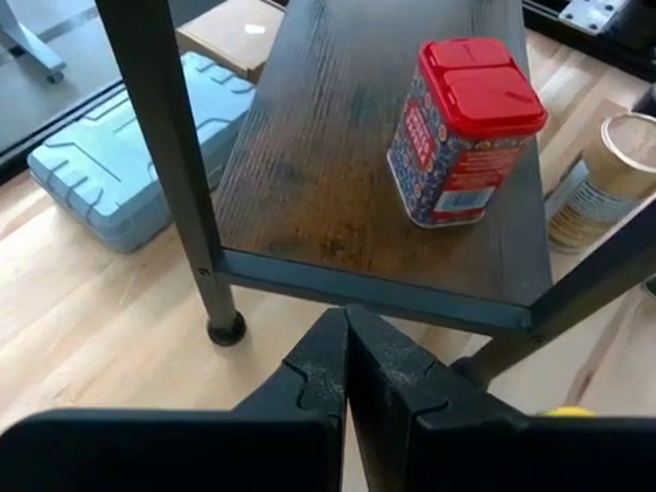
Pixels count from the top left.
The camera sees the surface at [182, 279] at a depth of 359 millimetres.
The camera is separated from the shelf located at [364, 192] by 277 millimetres.
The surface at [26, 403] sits 296 millimetres from the camera.
